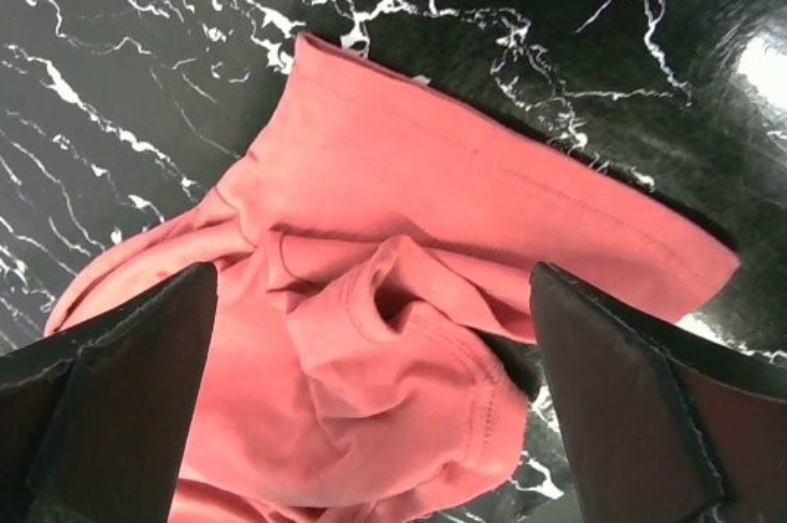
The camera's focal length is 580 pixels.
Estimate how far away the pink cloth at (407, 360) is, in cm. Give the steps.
True size: about 19.7 cm
Edge pixels: (218, 185), (517, 462)
Size in pixels = sqrt((517 - 218)^2 + (462 - 185)^2) = 408 px
Depth = focal length * true size / size in pixels = 580 * 19.7 / 408 = 28.0 cm
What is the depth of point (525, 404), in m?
0.263
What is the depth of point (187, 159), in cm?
31.3
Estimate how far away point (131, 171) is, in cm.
33.7
